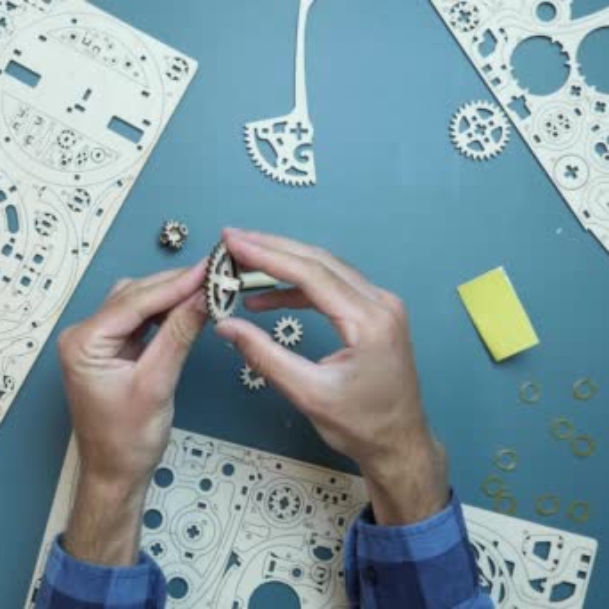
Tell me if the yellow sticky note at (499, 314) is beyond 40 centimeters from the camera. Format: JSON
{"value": true}
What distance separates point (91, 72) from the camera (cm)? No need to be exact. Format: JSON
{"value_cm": 72}
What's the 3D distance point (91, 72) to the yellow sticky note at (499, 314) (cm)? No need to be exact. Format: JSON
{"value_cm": 30}
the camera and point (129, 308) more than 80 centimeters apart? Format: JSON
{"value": false}
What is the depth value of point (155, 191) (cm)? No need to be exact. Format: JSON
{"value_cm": 72}
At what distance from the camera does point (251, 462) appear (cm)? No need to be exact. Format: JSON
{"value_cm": 71}
